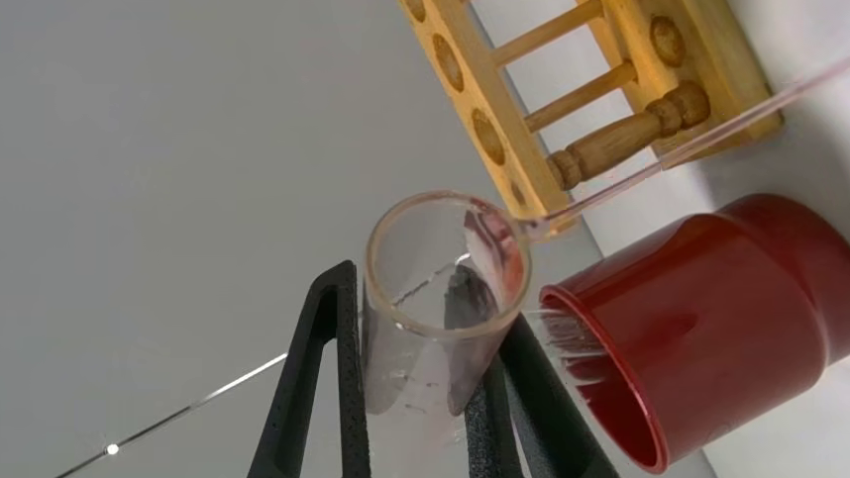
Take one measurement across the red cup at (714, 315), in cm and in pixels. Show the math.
Physical size ≈ 7.4 cm
Edges: (669, 225), (762, 411)
Apparent size = √((762 - 669)² + (411 - 225)²) = 208 px
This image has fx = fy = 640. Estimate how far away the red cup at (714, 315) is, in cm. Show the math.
Depth = focal length × physical size / apparent size = 640 × 7.4 / 208 = 22.8 cm
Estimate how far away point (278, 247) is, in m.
0.439
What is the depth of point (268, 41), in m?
0.430
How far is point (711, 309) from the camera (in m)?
0.216
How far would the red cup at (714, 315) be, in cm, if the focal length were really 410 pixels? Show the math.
Depth = focal length × physical size / apparent size = 410 × 7.4 / 208 = 14.6 cm
